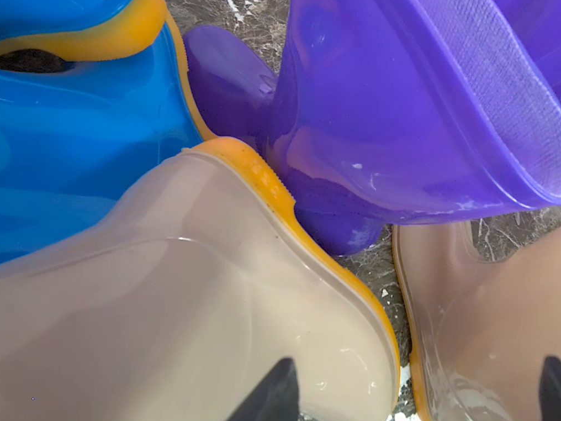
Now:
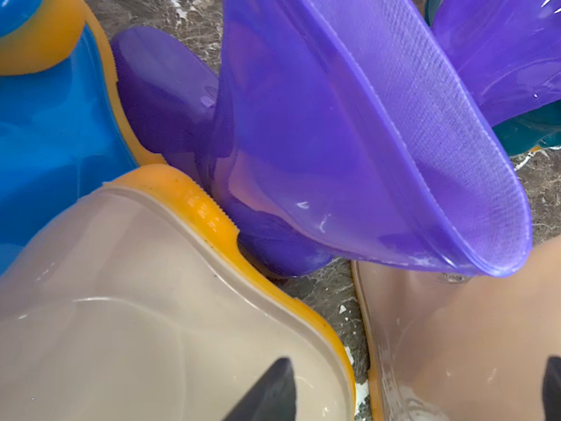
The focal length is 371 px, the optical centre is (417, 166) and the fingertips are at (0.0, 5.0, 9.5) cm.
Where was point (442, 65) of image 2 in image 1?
[495, 18]
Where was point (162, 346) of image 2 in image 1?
[233, 290]
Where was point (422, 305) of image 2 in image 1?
[462, 285]
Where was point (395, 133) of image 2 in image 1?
[456, 72]
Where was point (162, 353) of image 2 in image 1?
[234, 296]
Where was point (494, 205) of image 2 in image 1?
[544, 151]
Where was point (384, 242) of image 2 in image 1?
[431, 192]
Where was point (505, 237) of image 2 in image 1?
[557, 177]
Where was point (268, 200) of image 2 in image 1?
[325, 165]
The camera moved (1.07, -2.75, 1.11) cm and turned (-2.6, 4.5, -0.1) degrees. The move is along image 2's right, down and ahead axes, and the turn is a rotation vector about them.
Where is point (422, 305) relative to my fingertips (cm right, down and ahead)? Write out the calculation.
Same point in image 1: (462, 285)
Lens distortion: small
Corrected for the turn = (462, 285) rotated by (2.6, -4.5, 0.1) degrees = (432, 266)
Parallax in y = 266 − 305 = -39 px
Pixels from centre = 266 − 166 = 100 px
Depth = (focal length × move down − pixels from centre × move ahead) / parallax = (371 × (-2.75) − 100 × 1.11) / (-39) = (-1020.25 − 111) / (-39) = -1131.25 / (-39) = 29.0 cm
Right of the camera ≈ 0.4 cm
Down from the camera ≈ 10.2 cm
Offset = (right, down, depth) − fingertips = (0.4, 10.2, 29.0) − (0.0, 5.0, 9.5) = (0.4, 5.2, 19.5) cm
Is that point where the fingertips would close? no
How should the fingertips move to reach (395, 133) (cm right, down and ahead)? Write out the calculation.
Same point in image 1: (456, 72)
Lens distortion: small
Corrected for the turn = (456, 72) rotated by (2.6, -4.5, 0.1) degrees = (427, 54)
Parallax in y = 54 − 133 = -79 px
Pixels from centre = 54 − 166 = -112 px
Depth = (focal length × move down − pixels from centre × move ahead) / parallax = (371 × (-2.75) − (-112) × 1.11) / (-79) = (-1020.25 − (-124.32)) / (-79) = -895.93 / (-79) = 11.3 cm
Right of the camera = (x − centre x) × depth / focal length = (395 − 417) × 11.3 / 371 = -0.7 cm
Down from the camera = (y − centre y) × depth / focal length = (133 − 166) × 11.3 / 371 = -1.0 cm
Offset = (right, down, depth) − fingertips = (-0.7, -1.0, 11.3) − (0.0, 5.0, 9.5) = (-0.7, -6.0, 1.8) cm
Is that point where the fingertips would close? no
